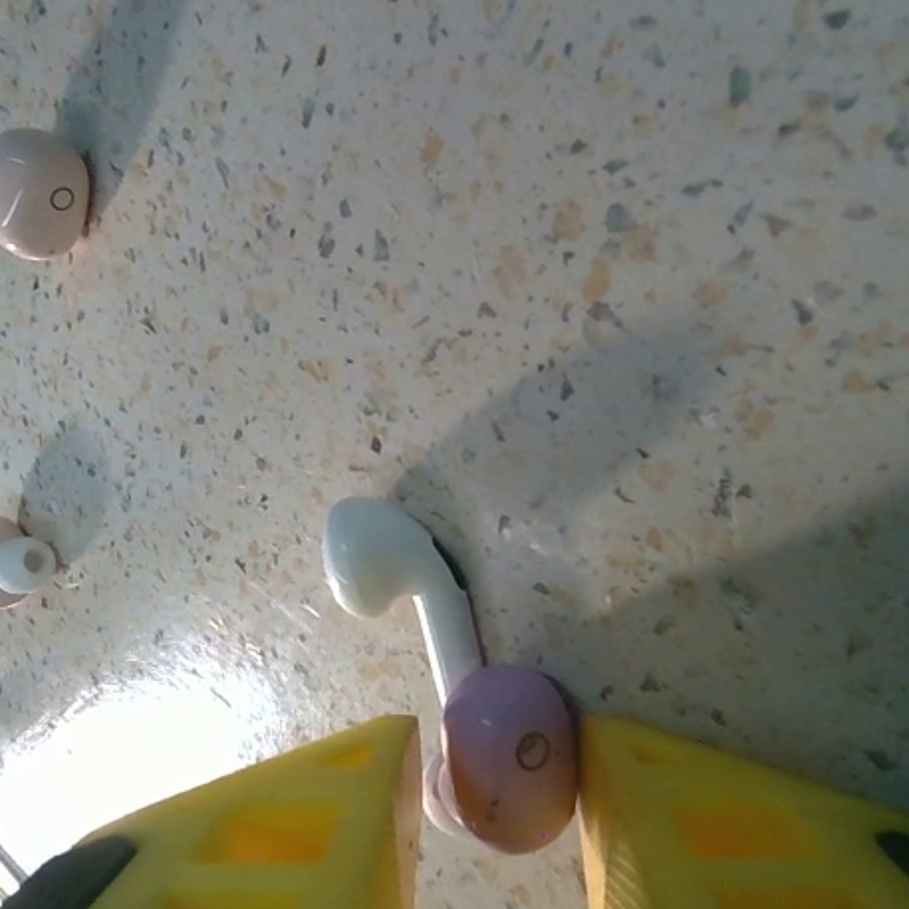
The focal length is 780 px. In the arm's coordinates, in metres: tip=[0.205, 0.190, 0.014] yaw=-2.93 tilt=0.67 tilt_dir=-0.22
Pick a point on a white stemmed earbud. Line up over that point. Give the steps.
White stemmed earbud: pixel (395, 578)
Going straight down, the gripper lands at: (498, 755)
Error right in the picture ≈ -0.015 m
Error up in the picture ≈ 0.020 m
Picture right, in the arm's axes = (cos(yaw), sin(yaw)) = (cos(-2.93), sin(-2.93)) = (-0.978, -0.210)
Picture up, in the arm's axes = (-sin(yaw), cos(yaw)) = (0.210, -0.978)
Move = error right × picture right + error up × picture up = -0.015 × (-0.978, -0.210) + 0.020 × (0.210, -0.978) = (0.019, -0.016) m
New position = tip + move = (0.205, 0.190) + (0.019, -0.016) = (0.224, 0.174) m
Length of the move = √(0.019² + (-0.016)²) = 0.025 m
Already lined up (within 0.02 m)? 0.025 ≥ 0.02, so no
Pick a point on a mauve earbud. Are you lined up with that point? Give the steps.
Mauve earbud: pixel (511, 757)
Going straight down, the gripper lands at: (498, 755)
Error right in the picture ≈ 0.004 m
Error up in the picture ≈ 0.002 m
Picture right, in the arm's axes = (cos(yaw), sin(yaw)) = (cos(-2.93), sin(-2.93)) = (-0.978, -0.210)
Picture up, in the arm's axes = (-sin(yaw), cos(yaw)) = (0.210, -0.978)
Move = error right × picture right + error up × picture up = 0.004 × (-0.978, -0.210) + 0.002 × (0.210, -0.978) = (-0.003, -0.003) m
New position = tip + move = (0.205, 0.190) + (-0.003, -0.003) = (0.202, 0.187) m
Length of the move = √((-0.003)² + (-0.003)²) = 0.004 m
Lined up (within 0.02 m)? 0.004 < 0.02, so yes
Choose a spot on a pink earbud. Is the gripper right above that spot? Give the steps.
Pink earbud: pixel (32, 191)
Going straight down, the gripper lands at: (498, 755)
Error right in the picture ≈ -0.088 m
Error up in the picture ≈ 0.073 m
Picture right, in the arm's axes = (cos(yaw), sin(yaw)) = (cos(-2.93), sin(-2.93)) = (-0.978, -0.210)
Picture up, in the arm's axes = (-sin(yaw), cos(yaw)) = (0.210, -0.978)
Move = error right × picture right + error up × picture up = -0.088 × (-0.978, -0.210) + 0.073 × (0.210, -0.978) = (0.101, -0.053) m
New position = tip + move = (0.205, 0.190) + (0.101, -0.053) = (0.306, 0.137) m
Length of the move = √(0.101² + (-0.053)²) = 0.114 m
Lined up (within 0.02 m)? 0.114 ≥ 0.02, so no
